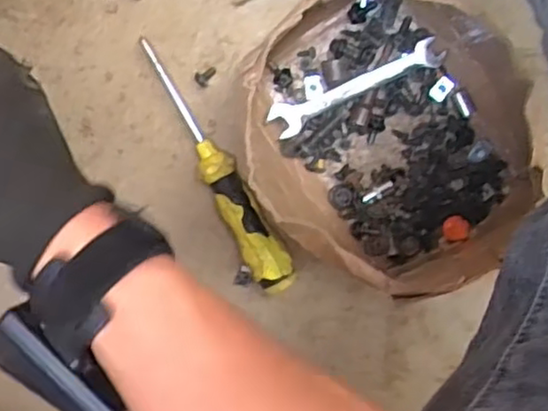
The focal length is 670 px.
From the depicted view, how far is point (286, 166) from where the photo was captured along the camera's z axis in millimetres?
485

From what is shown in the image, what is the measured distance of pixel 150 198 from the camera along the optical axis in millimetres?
515

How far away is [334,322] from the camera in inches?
20.47

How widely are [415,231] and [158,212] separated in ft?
0.64

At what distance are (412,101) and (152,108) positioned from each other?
19.2cm

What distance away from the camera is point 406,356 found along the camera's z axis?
0.52m

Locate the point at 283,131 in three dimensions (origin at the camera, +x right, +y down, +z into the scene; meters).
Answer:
(0.007, -0.053, 0.482)

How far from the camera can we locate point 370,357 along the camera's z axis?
1.693 feet

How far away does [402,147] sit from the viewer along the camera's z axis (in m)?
0.49

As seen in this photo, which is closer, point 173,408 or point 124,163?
point 173,408

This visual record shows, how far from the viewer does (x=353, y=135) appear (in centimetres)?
49.4

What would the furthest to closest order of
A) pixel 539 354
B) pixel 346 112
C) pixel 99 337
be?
pixel 346 112 > pixel 99 337 > pixel 539 354

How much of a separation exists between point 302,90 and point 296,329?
182mm

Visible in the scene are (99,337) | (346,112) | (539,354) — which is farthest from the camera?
(346,112)

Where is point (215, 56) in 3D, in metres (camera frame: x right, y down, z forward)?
(-0.042, -0.109, 0.494)

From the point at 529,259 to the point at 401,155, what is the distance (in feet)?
0.77

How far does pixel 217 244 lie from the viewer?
51.7 cm

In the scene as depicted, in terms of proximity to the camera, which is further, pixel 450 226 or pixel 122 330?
pixel 450 226

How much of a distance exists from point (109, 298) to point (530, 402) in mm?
167

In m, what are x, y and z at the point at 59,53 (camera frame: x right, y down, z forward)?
(-0.155, -0.110, 0.500)

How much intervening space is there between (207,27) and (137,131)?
3.65 inches

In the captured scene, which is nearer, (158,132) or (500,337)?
(500,337)

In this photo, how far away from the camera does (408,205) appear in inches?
19.64
